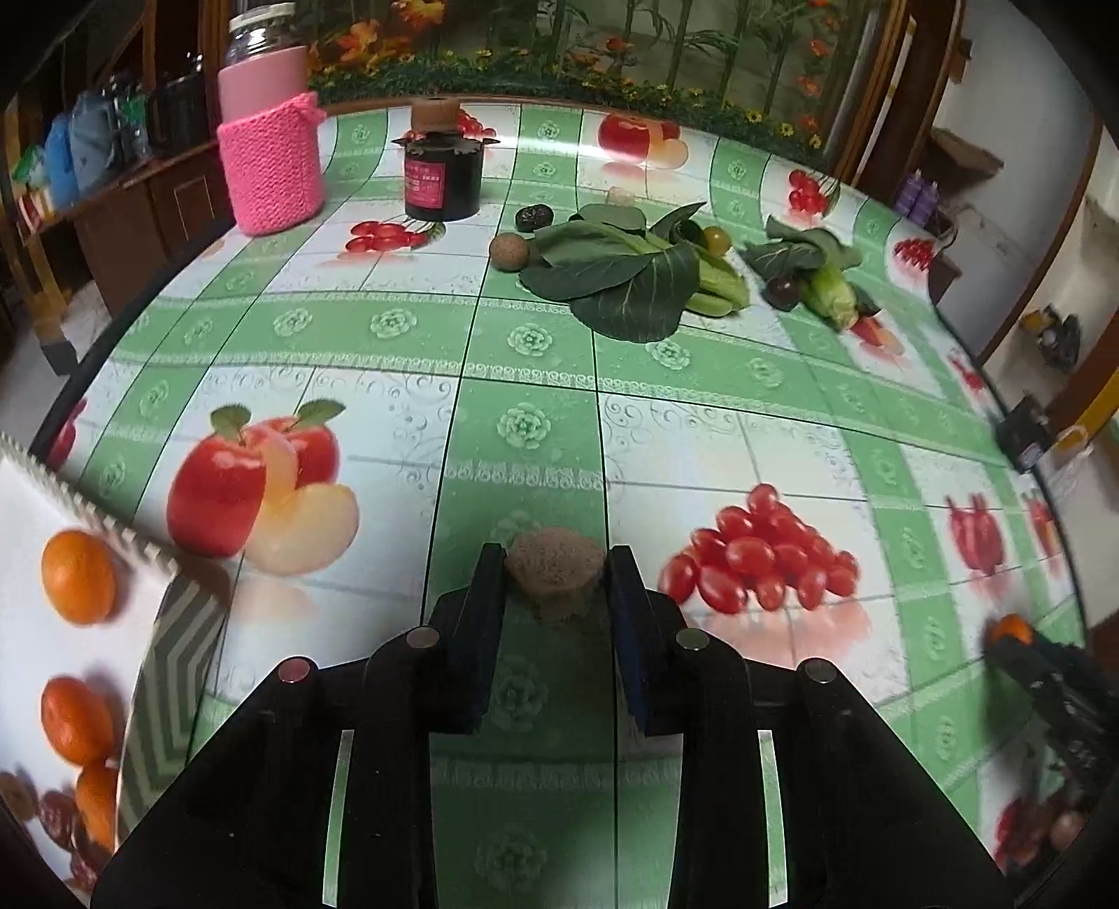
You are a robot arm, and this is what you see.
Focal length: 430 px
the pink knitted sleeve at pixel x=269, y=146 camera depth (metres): 0.187
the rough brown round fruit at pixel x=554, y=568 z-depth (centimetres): 11.3
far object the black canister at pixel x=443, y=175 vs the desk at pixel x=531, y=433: black canister
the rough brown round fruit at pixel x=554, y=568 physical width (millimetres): 26
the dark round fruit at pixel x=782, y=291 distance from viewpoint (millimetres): 255
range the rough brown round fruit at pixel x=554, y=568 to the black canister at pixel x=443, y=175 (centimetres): 26.4
